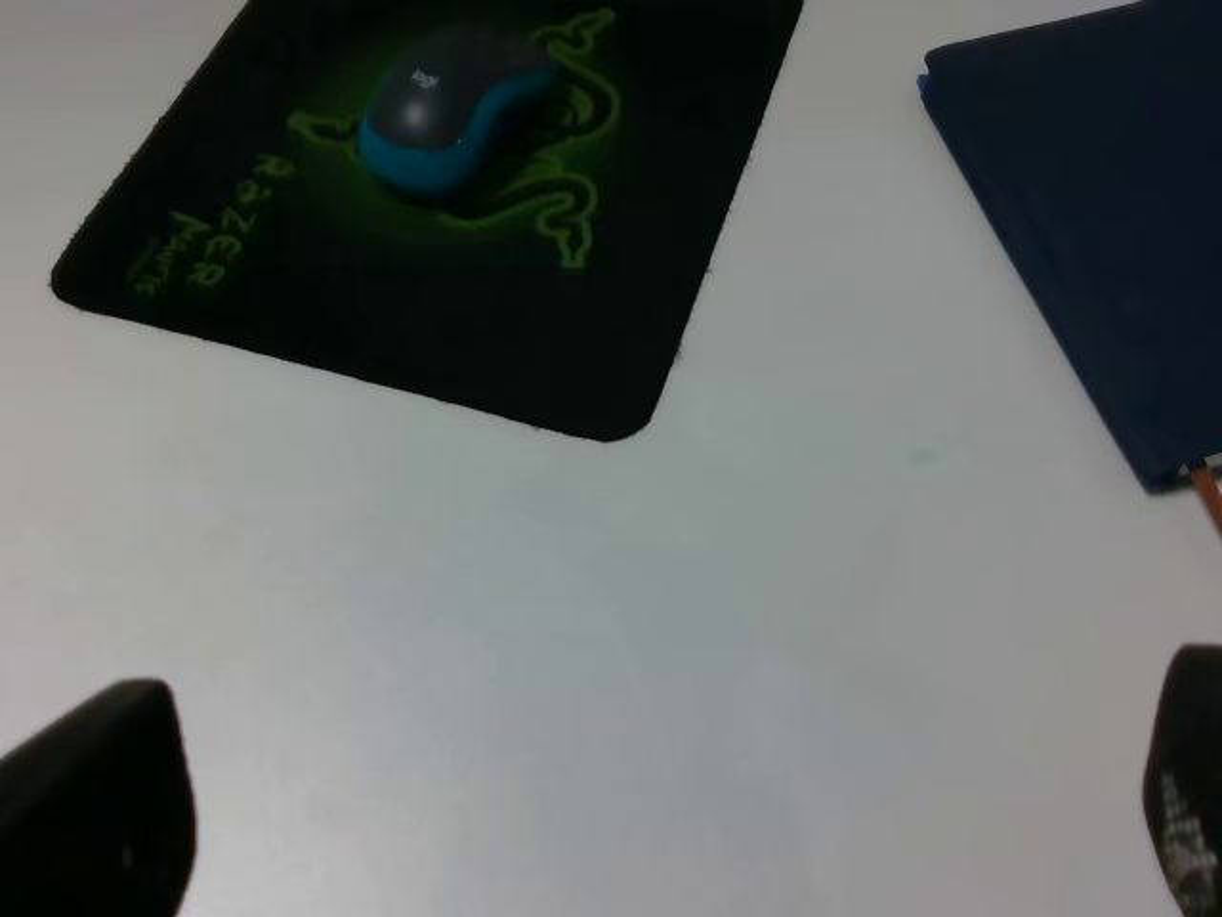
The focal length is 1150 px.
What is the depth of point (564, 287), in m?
0.444
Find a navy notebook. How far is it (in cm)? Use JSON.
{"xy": [1079, 125], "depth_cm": 46.0}
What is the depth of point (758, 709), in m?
0.357
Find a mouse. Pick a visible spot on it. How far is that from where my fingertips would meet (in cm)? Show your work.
Where the fingertips would meet: at (653, 748), depth ≈ 12.4 cm
Mouse: at (434, 115), depth ≈ 44.9 cm
Forward = object depth - fingertip depth = 44.9 - 12.4 = 32.5 cm
Right of the fingertips ≈ -7.6 cm
Down from the fingertips ≈ -16.5 cm
Distance = sqrt(forward^2 + right^2 + down^2) = sqrt(32.5^2 + (-7.6)^2 + (-16.5)^2) = 37.2 cm
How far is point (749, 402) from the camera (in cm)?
41.4
